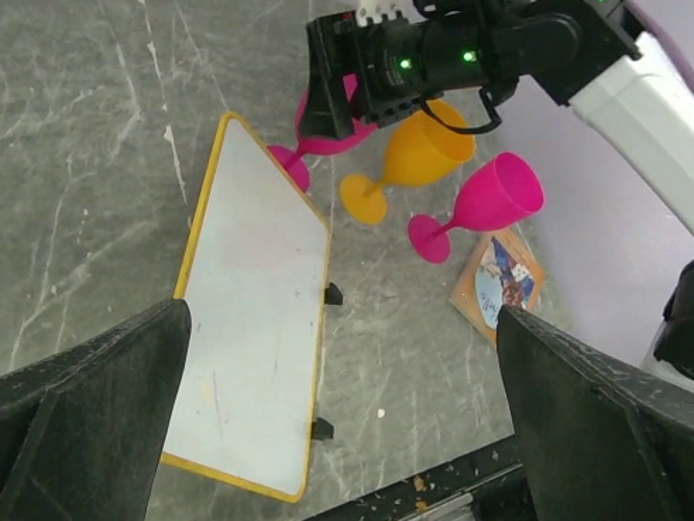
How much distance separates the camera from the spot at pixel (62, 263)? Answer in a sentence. The distance between the lens and the spot at pixel (62, 263) is 49.0 centimetres.
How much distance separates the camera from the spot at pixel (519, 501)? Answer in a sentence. The distance between the lens and the spot at pixel (519, 501) is 65.0 centimetres.
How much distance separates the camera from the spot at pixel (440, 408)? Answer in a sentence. The distance between the lens and the spot at pixel (440, 408) is 66.4 centimetres.
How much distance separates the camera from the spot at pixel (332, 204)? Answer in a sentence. The distance between the lens and the spot at pixel (332, 204) is 69.8 centimetres.
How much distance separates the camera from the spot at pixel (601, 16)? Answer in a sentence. The distance between the lens and the spot at pixel (601, 16) is 33.2 centimetres.
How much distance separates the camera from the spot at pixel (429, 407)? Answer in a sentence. The distance between the lens and the spot at pixel (429, 407) is 65.5 centimetres.
